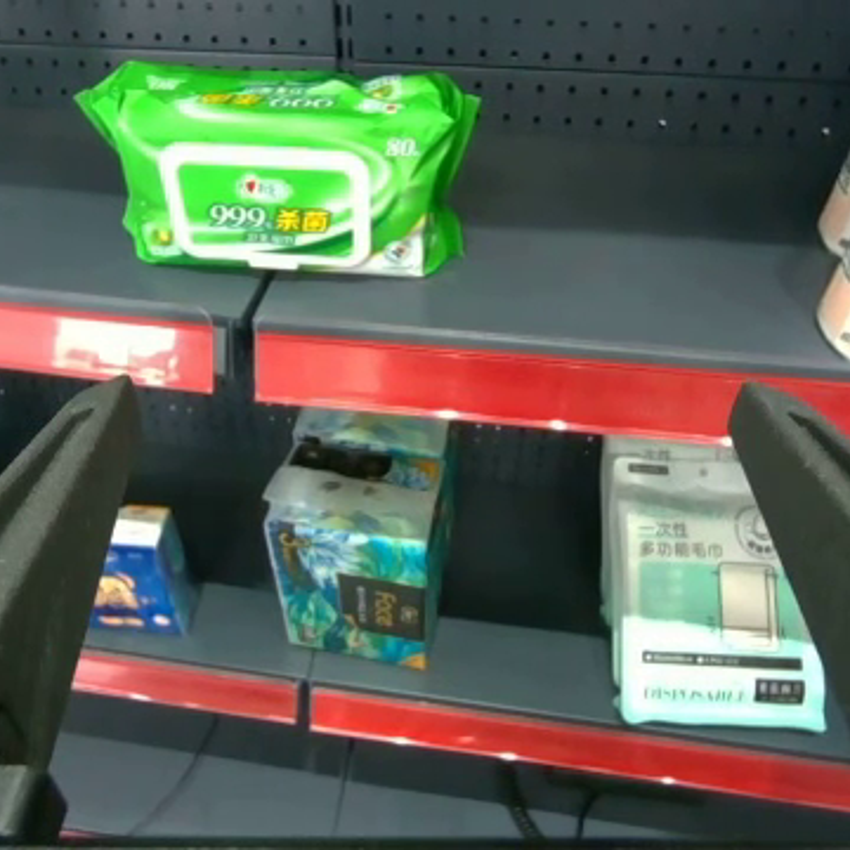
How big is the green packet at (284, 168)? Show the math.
True span ≈ 18.5 cm
Opposite edges: (121, 162), (454, 176)
Span in the image = √((454 − 121)² + (176 − 162)²) = 333 px
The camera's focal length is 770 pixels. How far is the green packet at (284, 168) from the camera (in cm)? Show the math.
Distance = focal length × true span / span in the image = 770 × 18.5 / 333 = 42.8 cm
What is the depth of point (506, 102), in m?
0.605
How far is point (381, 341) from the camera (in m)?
0.429
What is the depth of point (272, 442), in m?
0.824
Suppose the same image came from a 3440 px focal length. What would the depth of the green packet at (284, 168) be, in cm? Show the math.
Distance = focal length × true span / span in the image = 3440 × 18.5 / 333 = 191.1 cm
